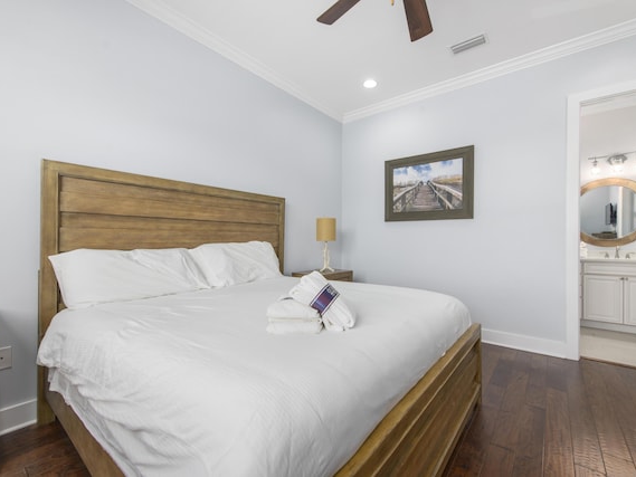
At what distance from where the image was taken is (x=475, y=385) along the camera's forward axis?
189cm

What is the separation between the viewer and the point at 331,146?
13.4 ft

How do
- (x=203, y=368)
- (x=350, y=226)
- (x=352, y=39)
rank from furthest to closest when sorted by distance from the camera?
1. (x=350, y=226)
2. (x=352, y=39)
3. (x=203, y=368)

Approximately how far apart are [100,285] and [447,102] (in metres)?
3.59

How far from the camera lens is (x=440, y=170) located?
3.38 m

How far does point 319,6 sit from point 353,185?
7.25 feet

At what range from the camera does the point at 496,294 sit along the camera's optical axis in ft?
9.94

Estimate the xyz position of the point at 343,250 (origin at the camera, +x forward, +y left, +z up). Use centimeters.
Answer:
(426, -37, -17)

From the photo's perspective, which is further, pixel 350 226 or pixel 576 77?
pixel 350 226

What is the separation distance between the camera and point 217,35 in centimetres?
268

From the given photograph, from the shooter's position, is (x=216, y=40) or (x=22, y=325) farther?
(x=216, y=40)

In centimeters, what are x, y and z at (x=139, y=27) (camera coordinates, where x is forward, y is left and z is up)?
(229, 131, 156)

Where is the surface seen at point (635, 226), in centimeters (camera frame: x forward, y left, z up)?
(365, -397, 15)

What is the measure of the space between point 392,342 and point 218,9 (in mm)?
2700

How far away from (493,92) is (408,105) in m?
0.93

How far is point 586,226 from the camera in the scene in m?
3.94

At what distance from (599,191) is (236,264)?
4.67m

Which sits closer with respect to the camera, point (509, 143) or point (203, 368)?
point (203, 368)

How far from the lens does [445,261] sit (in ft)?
11.0

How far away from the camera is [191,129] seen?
259 cm

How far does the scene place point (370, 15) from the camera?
2.34 metres

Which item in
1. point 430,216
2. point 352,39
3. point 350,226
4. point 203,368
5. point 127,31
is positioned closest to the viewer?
point 203,368

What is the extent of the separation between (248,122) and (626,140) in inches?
179
